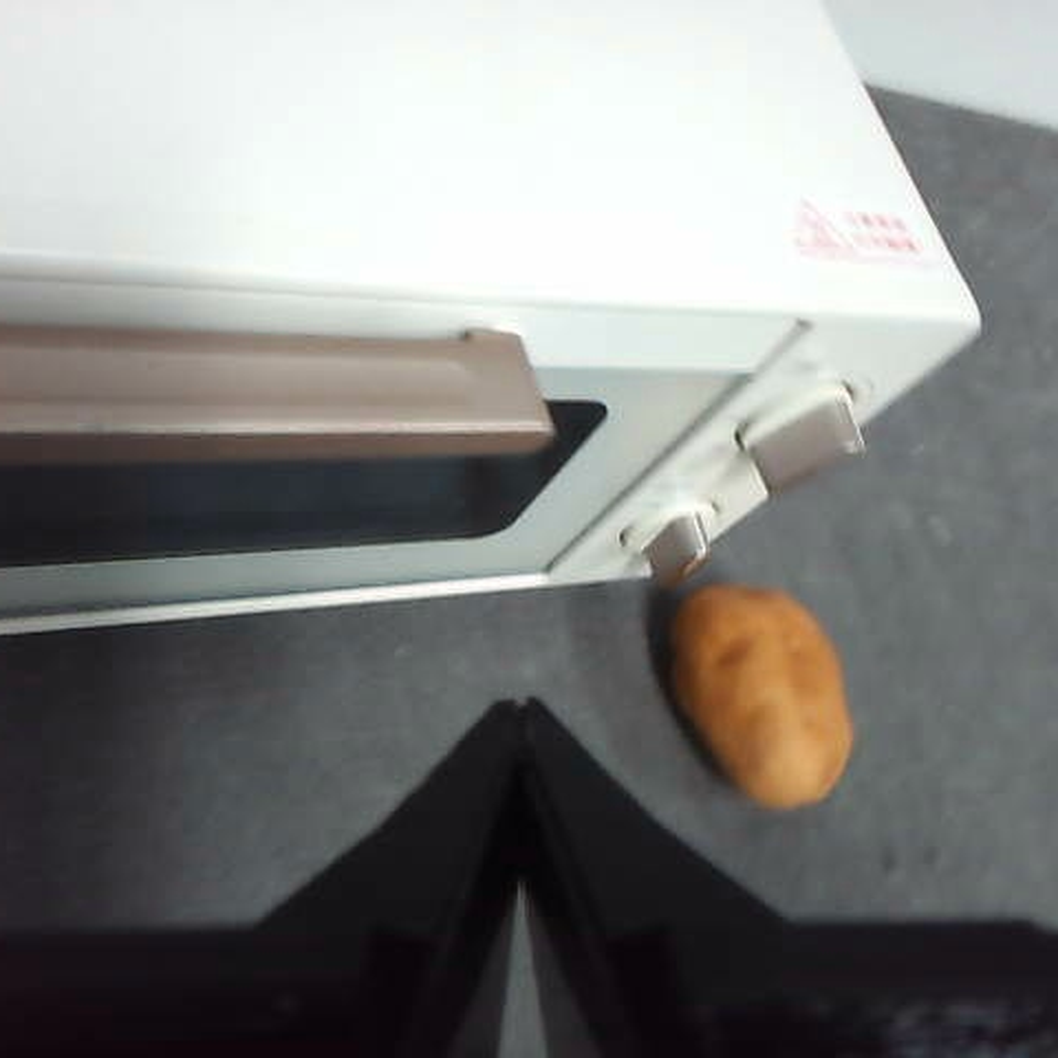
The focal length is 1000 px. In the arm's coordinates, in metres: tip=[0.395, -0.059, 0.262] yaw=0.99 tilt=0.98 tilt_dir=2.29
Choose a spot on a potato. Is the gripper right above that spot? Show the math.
Potato: at (759, 691)
Going straight down, the gripper lands at: (230, 1024)
Error right in the picture ≈ 0.179 m
Error up in the picture ≈ 0.120 m
Picture right, in the arm's axes = (cos(yaw), sin(yaw)) = (cos(0.99), sin(0.99)) = (0.549, 0.836)
Picture up, in the arm's axes = (-sin(yaw), cos(yaw)) = (-0.836, 0.549)
Move = error right × picture right + error up × picture up = 0.179 × (0.549, 0.836) + 0.120 × (-0.836, 0.549) = (-0.002, 0.216) m
Goal = tip + move = (0.395, -0.059) + (-0.002, 0.216) = (0.393, 0.157) m
Distance to move = √((-0.002)² + 0.216²) = 0.216 m
Lined up (within 0.02 m)? 0.216 ≥ 0.02, so no
